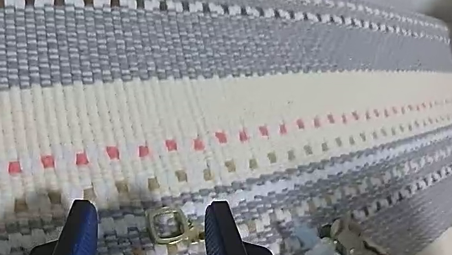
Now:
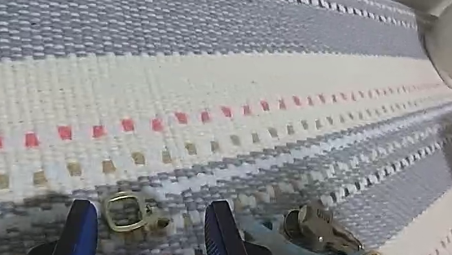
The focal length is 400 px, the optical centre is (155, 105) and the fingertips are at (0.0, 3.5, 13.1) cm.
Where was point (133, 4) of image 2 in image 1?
[175, 30]
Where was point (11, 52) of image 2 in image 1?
[62, 78]
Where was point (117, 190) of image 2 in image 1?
[161, 205]
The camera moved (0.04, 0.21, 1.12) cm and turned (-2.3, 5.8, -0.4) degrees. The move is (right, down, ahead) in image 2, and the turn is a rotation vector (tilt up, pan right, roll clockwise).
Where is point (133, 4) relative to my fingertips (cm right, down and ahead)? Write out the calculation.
In image 1: (175, 30)
Lens distortion: small
Corrected for the turn = (175, 30) rotated by (2.3, -5.8, 0.4) degrees = (135, 13)
Parallax in y = 13 - 4 = 9 px, too small to triangulate
Depth by eye: about 17.6 cm
Right of the camera: about -1.0 cm
Down from the camera: about -4.6 cm
From the fingertips = (right, down, depth) - fingertips = (-1.0, -4.6, 17.6) - (0.0, 3.5, 13.1) = (-1.0, -8.1, 4.5) cm
Between the fingers? no
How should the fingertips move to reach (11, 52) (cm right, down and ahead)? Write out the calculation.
In image 1: (62, 78)
Lens distortion: small
Corrected for the turn = (62, 78) rotated by (2.3, -5.8, 0.4) degrees = (18, 60)
Parallax in y = 60 - 52 = 8 px, too small to triangulate
Depth by eye: about 14.1 cm
Right of the camera: about -5.3 cm
Down from the camera: about -2.0 cm
From the fingertips = (right, down, depth) - fingertips = (-5.3, -2.0, 14.1) - (0.0, 3.5, 13.1) = (-5.3, -5.5, 1.0) cm
Between the fingers? no
